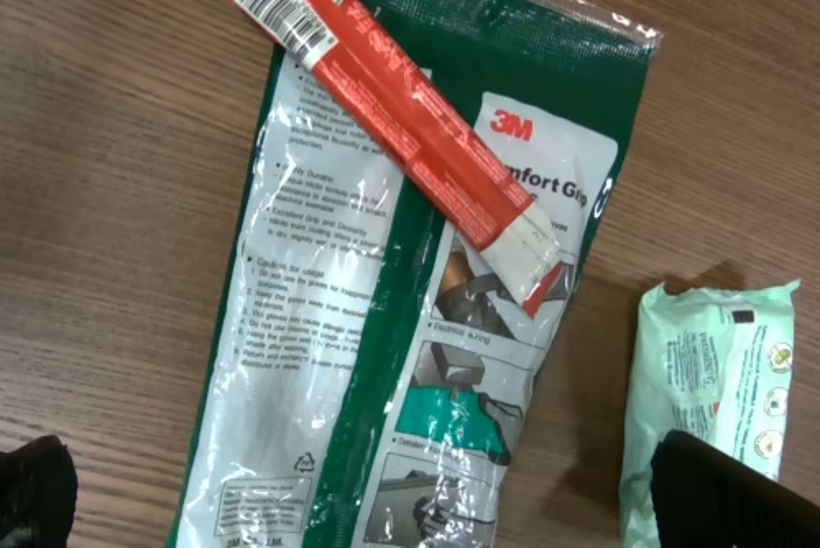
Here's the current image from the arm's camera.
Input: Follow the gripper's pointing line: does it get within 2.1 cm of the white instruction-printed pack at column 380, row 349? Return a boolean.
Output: false
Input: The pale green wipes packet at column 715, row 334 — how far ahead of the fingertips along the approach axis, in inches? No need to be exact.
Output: around 4 in
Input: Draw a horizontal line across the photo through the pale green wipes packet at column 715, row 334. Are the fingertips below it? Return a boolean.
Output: true
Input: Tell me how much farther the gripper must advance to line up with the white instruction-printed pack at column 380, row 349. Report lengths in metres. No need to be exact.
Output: around 0.10 m
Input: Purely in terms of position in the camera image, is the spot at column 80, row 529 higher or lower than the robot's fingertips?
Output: lower
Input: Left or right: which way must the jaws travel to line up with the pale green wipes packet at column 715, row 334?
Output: right
